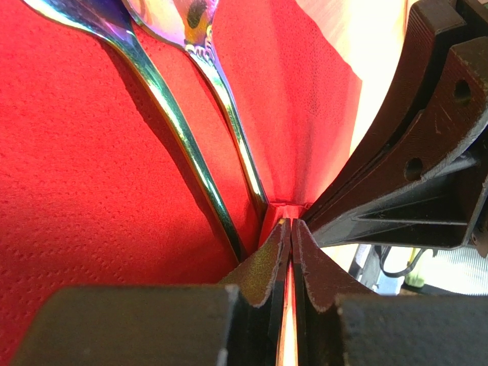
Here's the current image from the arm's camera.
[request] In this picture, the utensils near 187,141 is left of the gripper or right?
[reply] left
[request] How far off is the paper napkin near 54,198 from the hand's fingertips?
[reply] roughly 9.5 cm
